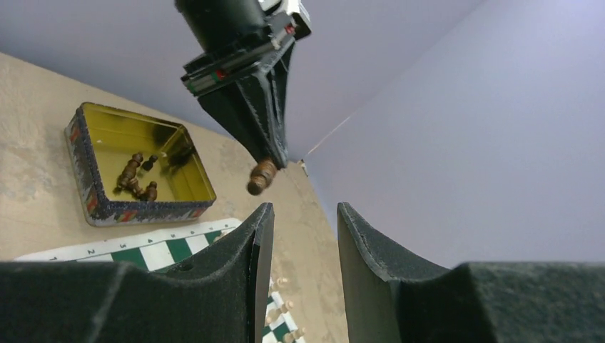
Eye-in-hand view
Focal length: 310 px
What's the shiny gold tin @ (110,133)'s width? 18.0 centimeters
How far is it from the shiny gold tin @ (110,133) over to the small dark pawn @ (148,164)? 7.2 centimeters
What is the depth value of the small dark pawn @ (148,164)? 49.1 centimeters
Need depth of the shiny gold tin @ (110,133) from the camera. 47.9 centimeters
